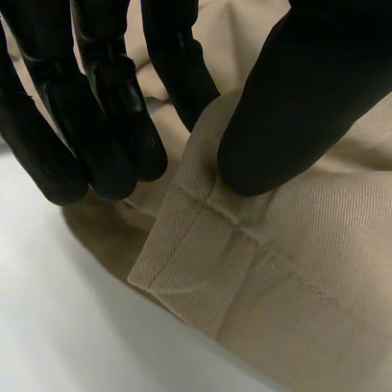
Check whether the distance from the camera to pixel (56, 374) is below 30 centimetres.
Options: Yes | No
Yes
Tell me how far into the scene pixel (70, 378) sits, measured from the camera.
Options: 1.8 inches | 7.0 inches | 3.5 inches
7.0 inches
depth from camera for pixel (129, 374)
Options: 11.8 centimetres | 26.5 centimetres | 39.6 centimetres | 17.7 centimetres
17.7 centimetres
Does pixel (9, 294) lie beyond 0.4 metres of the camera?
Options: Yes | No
No
